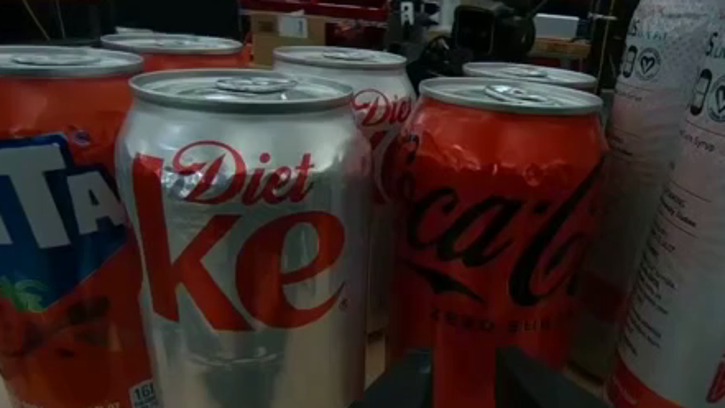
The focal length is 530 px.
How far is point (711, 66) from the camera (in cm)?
12.9
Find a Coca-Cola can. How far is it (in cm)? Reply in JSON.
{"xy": [498, 260], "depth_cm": 14.9}
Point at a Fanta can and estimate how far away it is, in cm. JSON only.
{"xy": [32, 241], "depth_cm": 14.0}
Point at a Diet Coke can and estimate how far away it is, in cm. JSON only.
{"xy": [255, 260], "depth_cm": 12.3}
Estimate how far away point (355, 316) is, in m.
0.15
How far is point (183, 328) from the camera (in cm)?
13.0
